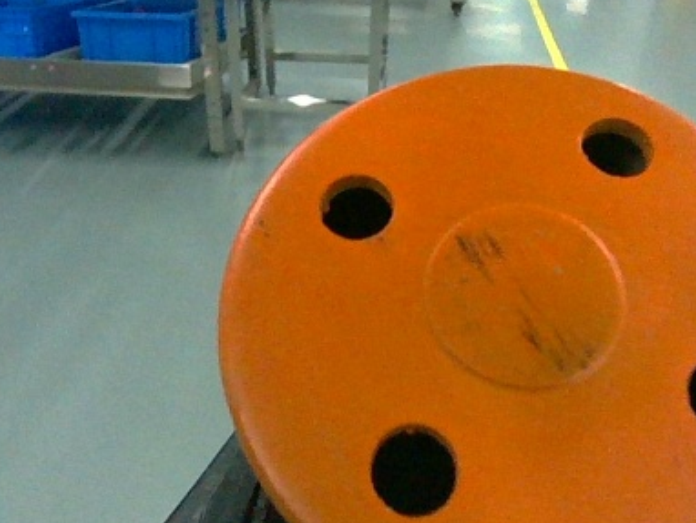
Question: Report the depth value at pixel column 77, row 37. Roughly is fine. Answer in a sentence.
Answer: Pixel column 77, row 37 is at a depth of 253 centimeters.

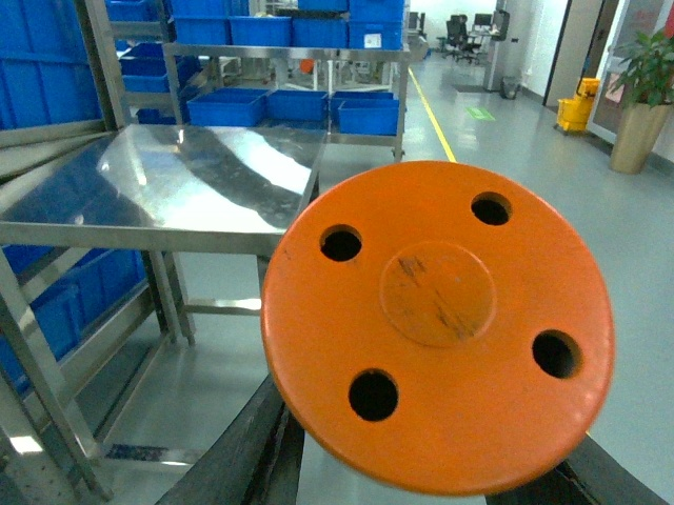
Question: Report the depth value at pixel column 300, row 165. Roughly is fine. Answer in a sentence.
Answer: Pixel column 300, row 165 is at a depth of 91 centimeters.

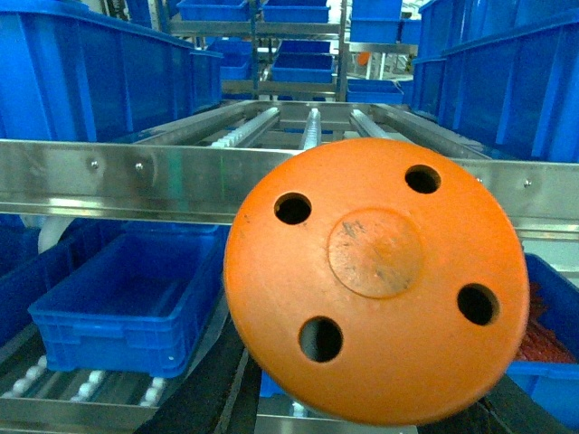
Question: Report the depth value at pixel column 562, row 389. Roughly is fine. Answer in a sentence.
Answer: Pixel column 562, row 389 is at a depth of 70 centimeters.

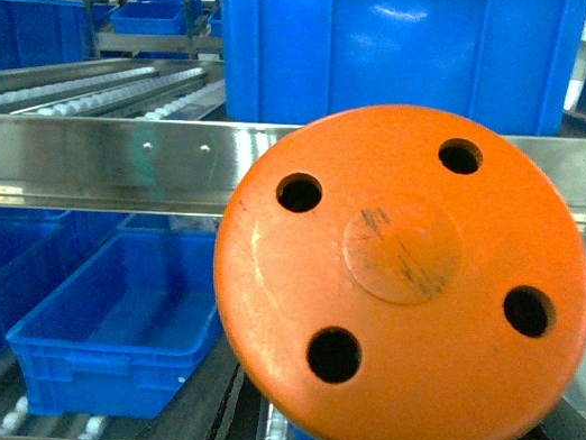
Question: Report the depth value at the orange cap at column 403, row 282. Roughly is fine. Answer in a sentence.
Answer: The orange cap at column 403, row 282 is at a depth of 7 centimeters.

